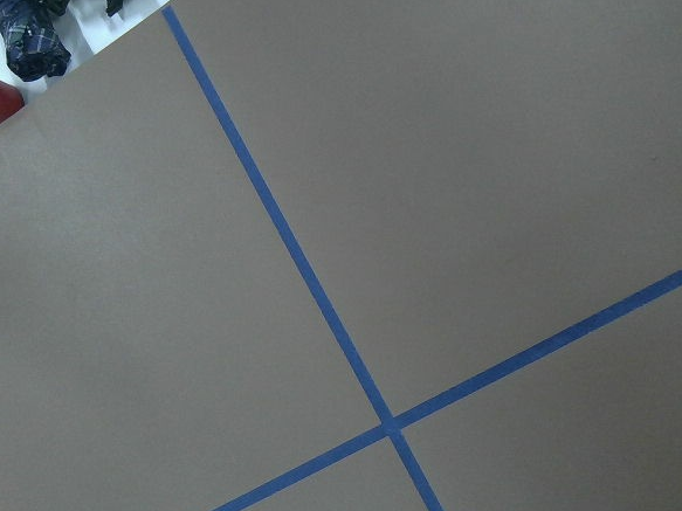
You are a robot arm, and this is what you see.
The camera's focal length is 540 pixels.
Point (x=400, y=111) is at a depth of 42.6 centimetres.
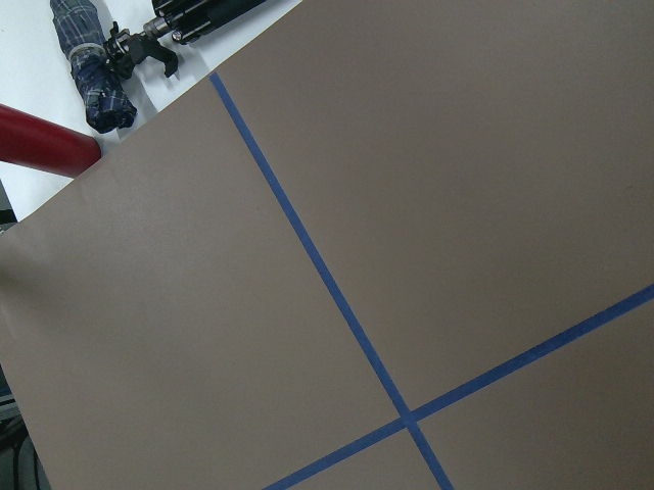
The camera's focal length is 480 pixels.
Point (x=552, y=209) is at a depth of 40.3 centimetres.
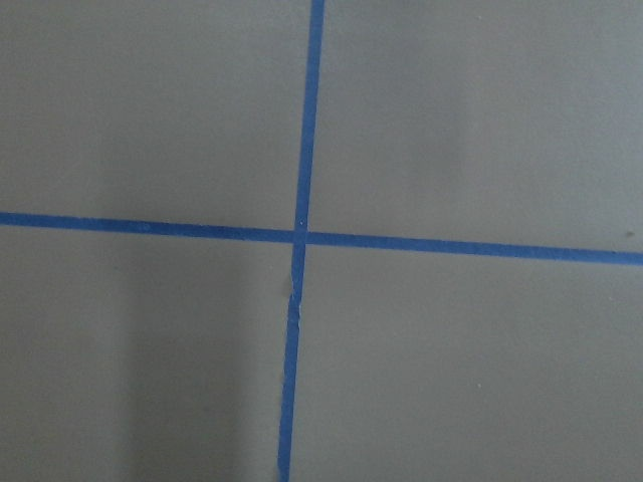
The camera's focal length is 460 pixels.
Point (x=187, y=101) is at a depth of 35.7 centimetres.
